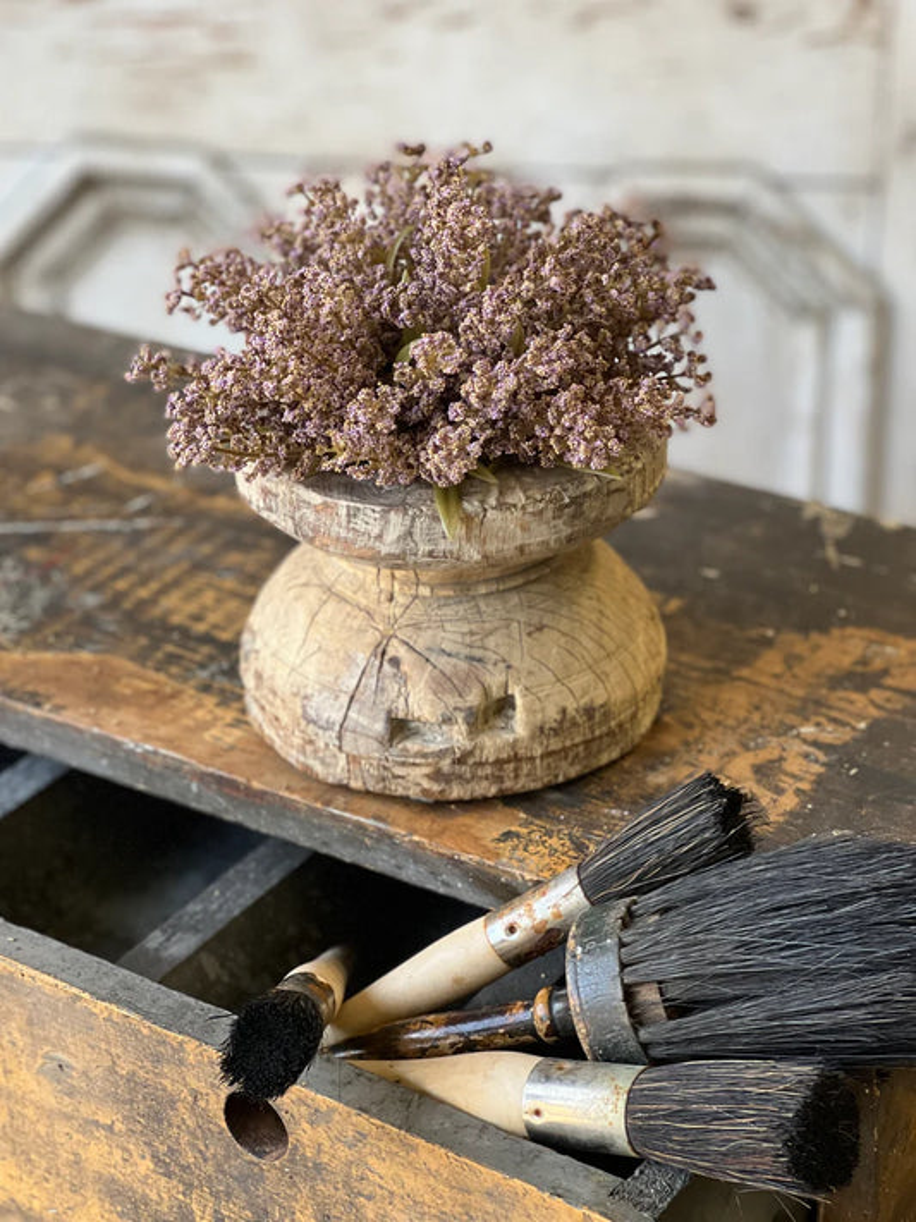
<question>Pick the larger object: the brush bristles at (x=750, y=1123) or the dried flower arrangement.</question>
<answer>The dried flower arrangement.</answer>
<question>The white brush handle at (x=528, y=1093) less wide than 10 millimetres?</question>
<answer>Nope.</answer>
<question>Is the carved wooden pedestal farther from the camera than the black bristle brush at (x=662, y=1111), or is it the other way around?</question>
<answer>The carved wooden pedestal.</answer>
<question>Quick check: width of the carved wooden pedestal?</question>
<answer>Roughly 138 millimetres.</answer>
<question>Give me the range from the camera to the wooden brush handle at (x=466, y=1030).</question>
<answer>Roughly 762 millimetres.</answer>
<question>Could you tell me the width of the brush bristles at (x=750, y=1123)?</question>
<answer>Roughly 33 millimetres.</answer>
